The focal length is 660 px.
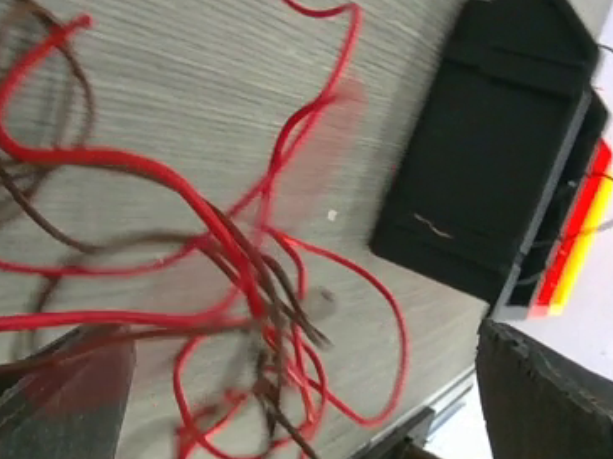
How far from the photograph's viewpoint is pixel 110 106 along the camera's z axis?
172 millimetres

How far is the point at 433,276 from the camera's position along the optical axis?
13.42 inches

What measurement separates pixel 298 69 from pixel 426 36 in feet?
0.370

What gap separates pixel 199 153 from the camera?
0.210m

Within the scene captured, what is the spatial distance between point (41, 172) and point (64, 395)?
2.94 inches

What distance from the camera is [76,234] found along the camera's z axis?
0.583 ft

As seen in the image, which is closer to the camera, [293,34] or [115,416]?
[115,416]

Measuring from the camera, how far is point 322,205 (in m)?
0.298

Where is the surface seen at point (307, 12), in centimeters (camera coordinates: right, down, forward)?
(0.0, -7.6, 23.3)

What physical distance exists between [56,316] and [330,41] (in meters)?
0.143

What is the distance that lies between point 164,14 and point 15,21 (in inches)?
1.74

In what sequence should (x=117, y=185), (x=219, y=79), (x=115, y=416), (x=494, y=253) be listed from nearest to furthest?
1. (x=115, y=416)
2. (x=117, y=185)
3. (x=219, y=79)
4. (x=494, y=253)

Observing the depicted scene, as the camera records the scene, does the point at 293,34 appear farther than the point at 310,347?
No

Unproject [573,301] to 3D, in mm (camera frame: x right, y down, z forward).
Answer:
(319, 87, 782)

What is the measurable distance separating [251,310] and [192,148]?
8.9 cm

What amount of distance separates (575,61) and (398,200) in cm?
11.0

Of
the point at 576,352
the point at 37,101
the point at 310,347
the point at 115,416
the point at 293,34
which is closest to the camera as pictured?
the point at 115,416

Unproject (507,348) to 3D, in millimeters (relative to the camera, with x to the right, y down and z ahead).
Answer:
(37, 22, 120)

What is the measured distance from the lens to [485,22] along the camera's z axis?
33.9 centimetres

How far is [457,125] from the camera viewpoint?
0.343 m

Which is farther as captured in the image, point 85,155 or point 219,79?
point 219,79

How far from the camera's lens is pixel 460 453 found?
0.855 metres

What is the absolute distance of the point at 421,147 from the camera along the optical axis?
353mm
